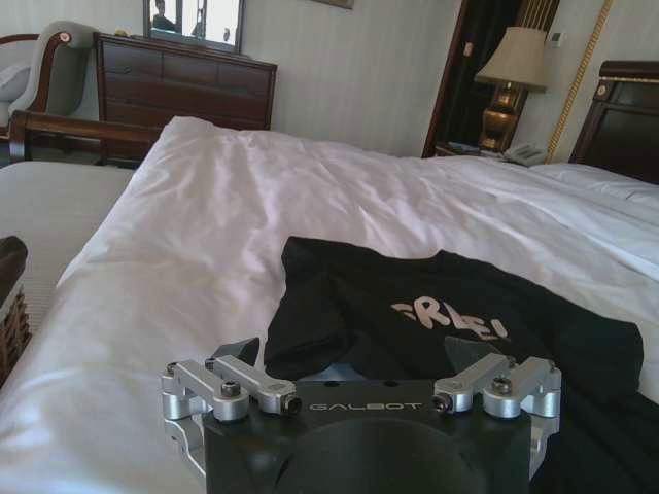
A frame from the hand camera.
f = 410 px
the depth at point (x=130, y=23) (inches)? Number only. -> 111.5
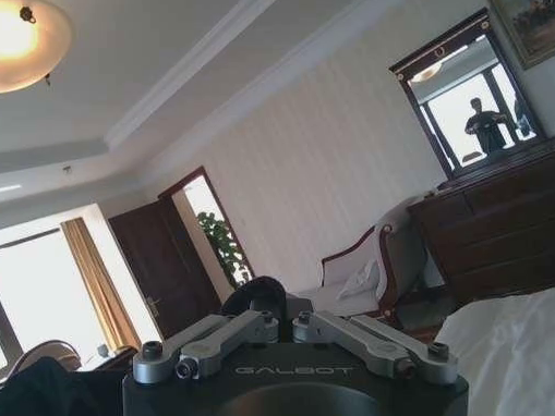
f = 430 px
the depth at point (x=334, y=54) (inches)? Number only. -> 138.3
